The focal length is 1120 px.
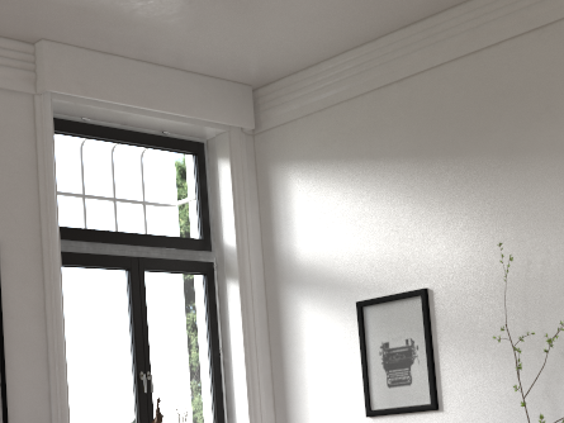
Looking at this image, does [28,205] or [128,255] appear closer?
[28,205]

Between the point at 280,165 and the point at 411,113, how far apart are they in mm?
1315

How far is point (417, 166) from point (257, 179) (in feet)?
5.29

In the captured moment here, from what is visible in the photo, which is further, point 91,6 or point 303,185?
point 303,185

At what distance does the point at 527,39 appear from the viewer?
704cm

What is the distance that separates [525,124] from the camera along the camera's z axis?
22.9 feet

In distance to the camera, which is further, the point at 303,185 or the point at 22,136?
the point at 303,185

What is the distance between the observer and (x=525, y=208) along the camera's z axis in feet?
22.7

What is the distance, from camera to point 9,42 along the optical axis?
294 inches

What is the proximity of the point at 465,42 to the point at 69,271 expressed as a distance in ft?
10.1

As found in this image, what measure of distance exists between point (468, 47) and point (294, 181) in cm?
179

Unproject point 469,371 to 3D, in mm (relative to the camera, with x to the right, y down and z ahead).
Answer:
(1205, 1027, 7119)

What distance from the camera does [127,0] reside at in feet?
23.1

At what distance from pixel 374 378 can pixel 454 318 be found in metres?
0.80

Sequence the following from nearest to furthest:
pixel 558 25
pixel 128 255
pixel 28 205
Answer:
pixel 558 25, pixel 28 205, pixel 128 255

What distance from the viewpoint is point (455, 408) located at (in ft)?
23.5

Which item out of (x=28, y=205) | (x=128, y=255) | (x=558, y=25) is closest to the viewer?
(x=558, y=25)

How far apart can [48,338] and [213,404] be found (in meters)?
1.65

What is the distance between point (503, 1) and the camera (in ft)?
23.5

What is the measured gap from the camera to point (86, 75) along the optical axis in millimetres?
7714

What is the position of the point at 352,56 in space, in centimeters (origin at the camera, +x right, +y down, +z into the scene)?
(51, -109, 811)

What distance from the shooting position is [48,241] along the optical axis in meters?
7.37

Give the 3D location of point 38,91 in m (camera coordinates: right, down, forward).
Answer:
(-1.59, -0.77, 7.52)
